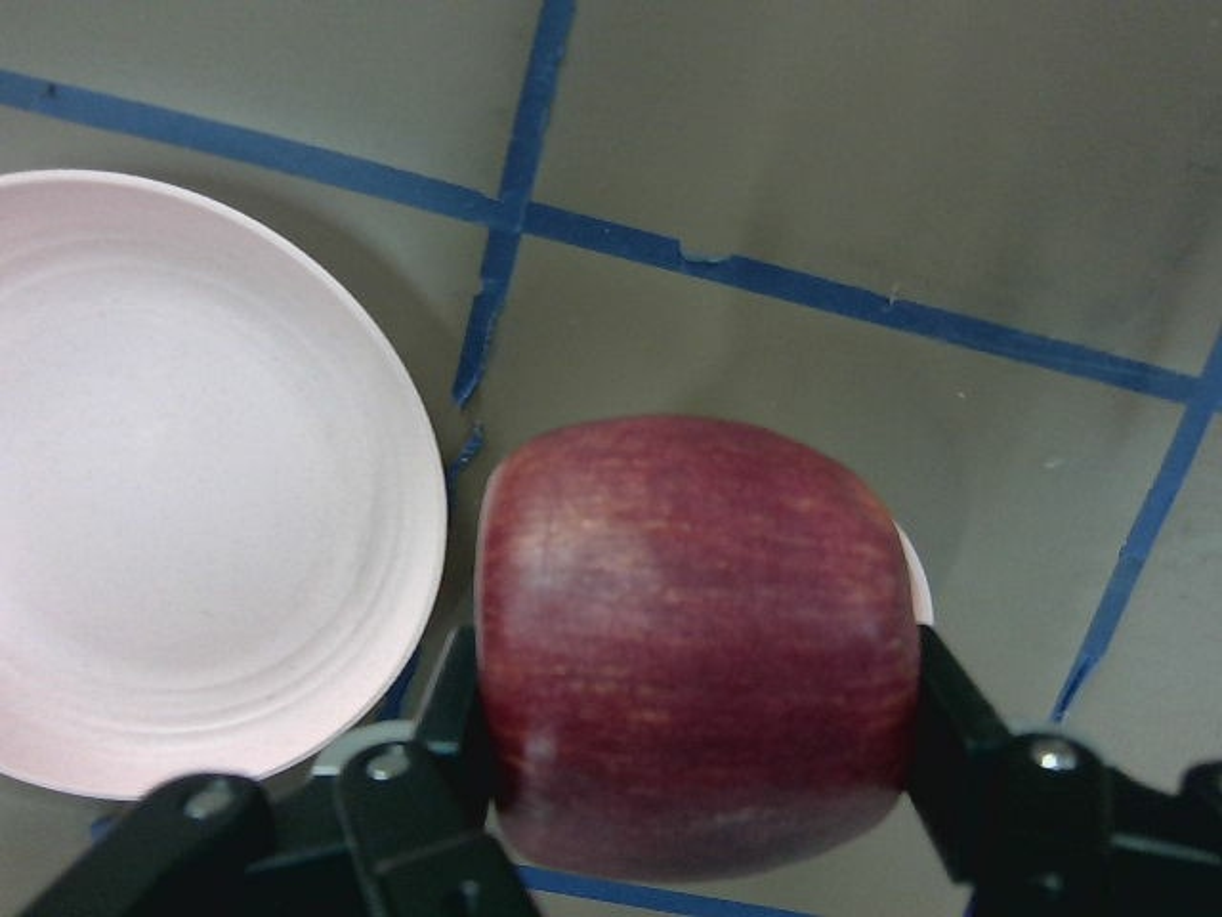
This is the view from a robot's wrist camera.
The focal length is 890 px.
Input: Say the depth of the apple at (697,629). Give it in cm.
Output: 12.0 cm
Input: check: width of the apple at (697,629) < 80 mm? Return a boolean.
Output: true
